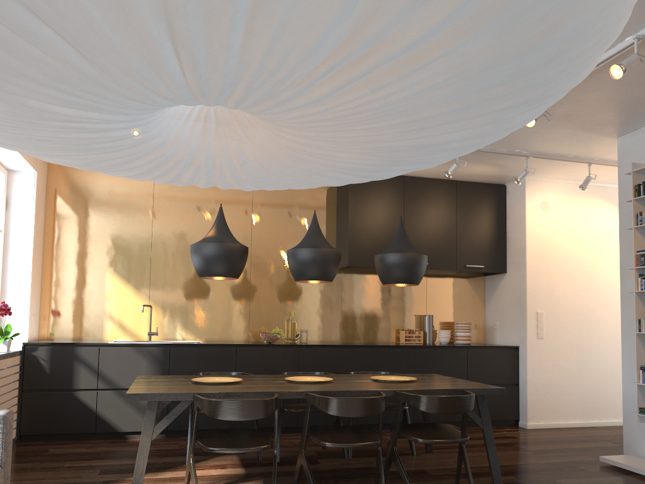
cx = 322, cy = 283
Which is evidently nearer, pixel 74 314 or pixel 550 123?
pixel 550 123

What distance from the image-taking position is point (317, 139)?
3.45 ft

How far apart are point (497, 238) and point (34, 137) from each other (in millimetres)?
6065

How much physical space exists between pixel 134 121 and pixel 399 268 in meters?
3.27

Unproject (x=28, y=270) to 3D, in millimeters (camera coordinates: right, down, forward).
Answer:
(-2759, -124, 5230)

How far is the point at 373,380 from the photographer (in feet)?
13.9

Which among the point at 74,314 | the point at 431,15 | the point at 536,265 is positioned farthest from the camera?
the point at 536,265

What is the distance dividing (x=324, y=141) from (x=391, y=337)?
18.7ft

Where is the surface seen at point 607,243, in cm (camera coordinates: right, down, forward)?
(332, -47, 648)

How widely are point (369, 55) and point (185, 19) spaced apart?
0.24 m

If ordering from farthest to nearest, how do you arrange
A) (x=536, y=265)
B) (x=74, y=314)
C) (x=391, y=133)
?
1. (x=536, y=265)
2. (x=74, y=314)
3. (x=391, y=133)

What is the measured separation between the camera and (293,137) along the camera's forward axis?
108 centimetres

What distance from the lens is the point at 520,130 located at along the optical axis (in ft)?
15.7

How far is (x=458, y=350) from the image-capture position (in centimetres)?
606

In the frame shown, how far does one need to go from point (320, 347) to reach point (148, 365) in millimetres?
1676

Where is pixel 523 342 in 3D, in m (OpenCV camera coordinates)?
(2.23, 0.65, 6.19)

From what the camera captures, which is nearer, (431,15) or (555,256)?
(431,15)

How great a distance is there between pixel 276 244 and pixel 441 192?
6.47 ft

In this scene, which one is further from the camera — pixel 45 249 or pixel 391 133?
pixel 45 249

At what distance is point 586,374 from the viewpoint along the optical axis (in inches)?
248

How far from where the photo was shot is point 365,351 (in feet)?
19.0

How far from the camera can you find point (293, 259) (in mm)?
4034

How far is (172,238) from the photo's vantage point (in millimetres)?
6047
